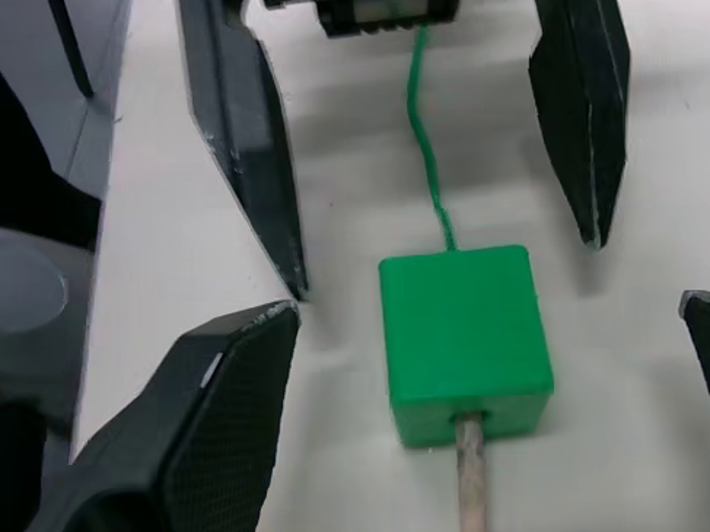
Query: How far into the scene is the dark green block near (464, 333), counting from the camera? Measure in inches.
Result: 4.0 in
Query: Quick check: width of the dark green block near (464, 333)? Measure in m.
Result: 0.028 m
